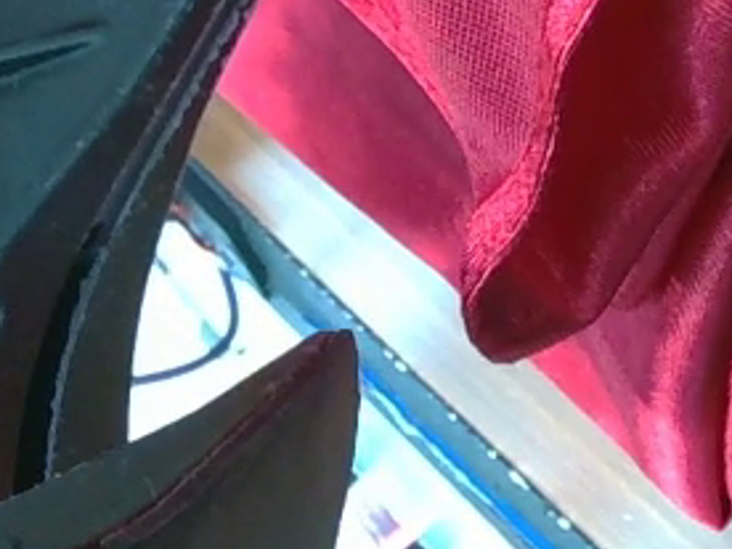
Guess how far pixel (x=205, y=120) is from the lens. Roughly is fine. about 16 in
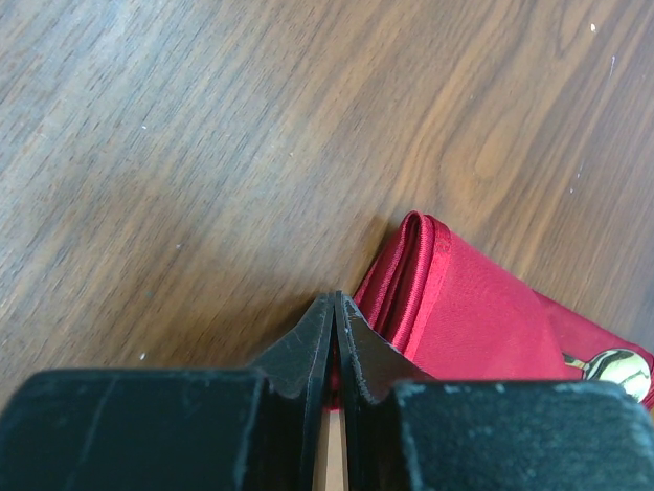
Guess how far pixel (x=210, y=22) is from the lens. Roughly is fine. about 5 in
